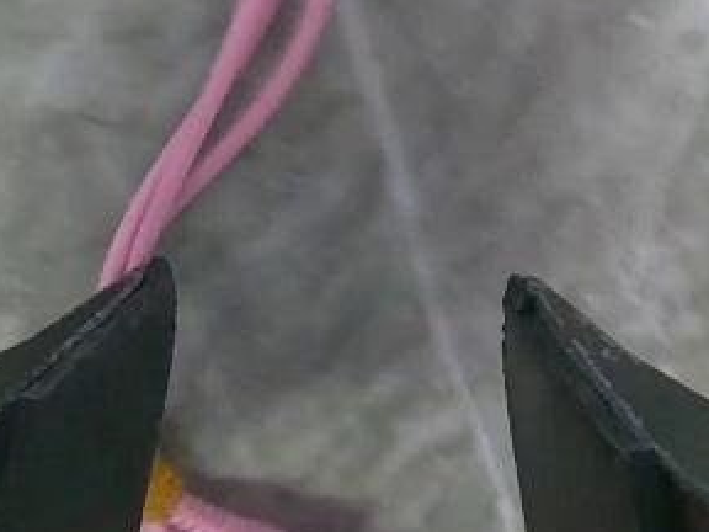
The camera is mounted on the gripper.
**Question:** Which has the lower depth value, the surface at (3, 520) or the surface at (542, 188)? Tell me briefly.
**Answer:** The surface at (3, 520), by the look of it.

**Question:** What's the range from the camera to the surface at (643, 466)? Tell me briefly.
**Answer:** 77 mm from the camera.

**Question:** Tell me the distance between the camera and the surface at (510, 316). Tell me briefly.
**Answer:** Close to 149 mm.

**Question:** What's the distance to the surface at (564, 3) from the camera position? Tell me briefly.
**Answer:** 156 mm.

